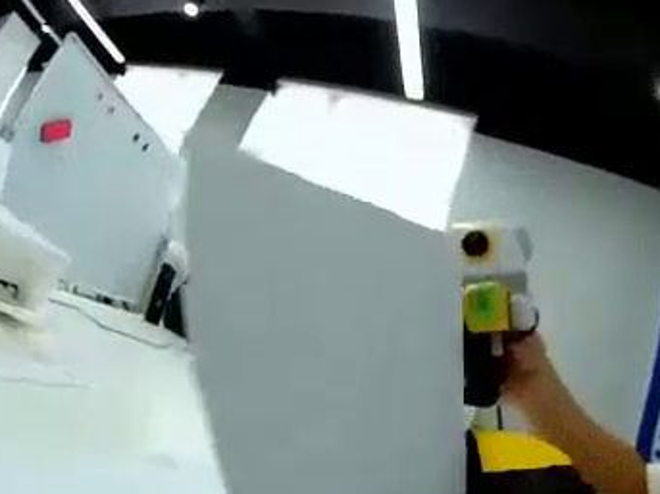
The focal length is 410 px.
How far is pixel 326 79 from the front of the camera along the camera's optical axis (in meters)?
3.593

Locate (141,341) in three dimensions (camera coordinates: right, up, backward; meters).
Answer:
(-0.528, -0.244, -0.995)

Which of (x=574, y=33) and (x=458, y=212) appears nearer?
(x=574, y=33)

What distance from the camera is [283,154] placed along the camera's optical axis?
10.519 ft

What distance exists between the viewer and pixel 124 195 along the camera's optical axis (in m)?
1.323

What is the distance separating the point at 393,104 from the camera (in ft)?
10.267

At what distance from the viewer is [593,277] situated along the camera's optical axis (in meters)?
2.181

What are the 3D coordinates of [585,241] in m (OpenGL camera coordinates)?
(1.671, 0.035, -2.288)

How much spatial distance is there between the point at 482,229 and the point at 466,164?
2647mm

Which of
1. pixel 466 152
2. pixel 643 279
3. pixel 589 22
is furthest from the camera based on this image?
pixel 466 152

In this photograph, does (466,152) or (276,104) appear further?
(276,104)

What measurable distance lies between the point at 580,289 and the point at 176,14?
4.267 metres

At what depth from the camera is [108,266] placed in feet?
4.412

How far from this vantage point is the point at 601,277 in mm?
2165

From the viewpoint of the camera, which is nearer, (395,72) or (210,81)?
(395,72)

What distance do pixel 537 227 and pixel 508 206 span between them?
0.816 feet

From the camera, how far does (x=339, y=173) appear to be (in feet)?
9.856

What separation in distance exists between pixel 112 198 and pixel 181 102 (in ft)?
9.414

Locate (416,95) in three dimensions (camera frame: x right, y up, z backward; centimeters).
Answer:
(57.1, 107.7, -268.0)

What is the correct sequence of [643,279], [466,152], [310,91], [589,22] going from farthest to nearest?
1. [310,91]
2. [466,152]
3. [643,279]
4. [589,22]

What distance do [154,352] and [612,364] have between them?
239.4cm

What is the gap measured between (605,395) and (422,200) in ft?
5.828

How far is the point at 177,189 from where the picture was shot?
1629mm
